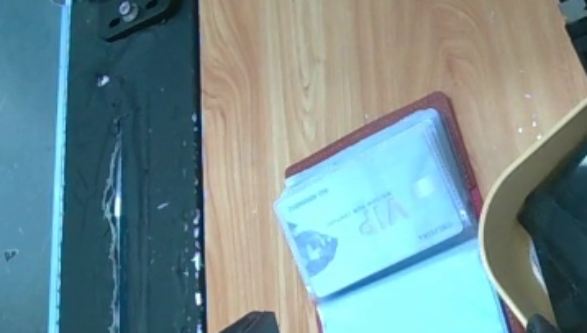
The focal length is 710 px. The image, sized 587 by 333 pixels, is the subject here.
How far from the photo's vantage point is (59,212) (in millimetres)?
523

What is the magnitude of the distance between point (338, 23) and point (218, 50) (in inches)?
3.63

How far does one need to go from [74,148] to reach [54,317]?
119 millimetres

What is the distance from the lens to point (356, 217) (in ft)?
1.16

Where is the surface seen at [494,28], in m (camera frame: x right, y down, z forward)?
(0.107, -0.073, 0.369)

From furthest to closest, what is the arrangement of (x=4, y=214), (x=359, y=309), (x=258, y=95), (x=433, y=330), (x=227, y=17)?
(x=4, y=214) → (x=227, y=17) → (x=258, y=95) → (x=359, y=309) → (x=433, y=330)

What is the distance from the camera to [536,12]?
0.36 meters

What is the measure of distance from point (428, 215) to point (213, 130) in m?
0.18

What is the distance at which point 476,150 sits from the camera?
1.154ft

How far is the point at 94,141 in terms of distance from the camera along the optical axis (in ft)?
1.72

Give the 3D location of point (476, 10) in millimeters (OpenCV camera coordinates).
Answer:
(99, -84, 379)

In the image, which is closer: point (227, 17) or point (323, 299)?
point (323, 299)

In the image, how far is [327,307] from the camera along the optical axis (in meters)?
0.36

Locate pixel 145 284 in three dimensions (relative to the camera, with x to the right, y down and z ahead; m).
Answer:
(-0.090, 0.075, 0.458)

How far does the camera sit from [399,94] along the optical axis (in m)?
0.39

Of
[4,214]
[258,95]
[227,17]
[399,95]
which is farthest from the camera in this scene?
[4,214]

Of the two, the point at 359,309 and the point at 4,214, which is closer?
the point at 359,309

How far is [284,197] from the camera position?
0.38 m

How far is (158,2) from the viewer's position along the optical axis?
1.717 ft

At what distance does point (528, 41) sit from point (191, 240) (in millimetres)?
232

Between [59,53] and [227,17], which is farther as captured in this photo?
[59,53]

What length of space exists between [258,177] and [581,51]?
0.804ft

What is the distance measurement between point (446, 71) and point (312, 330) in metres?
0.16
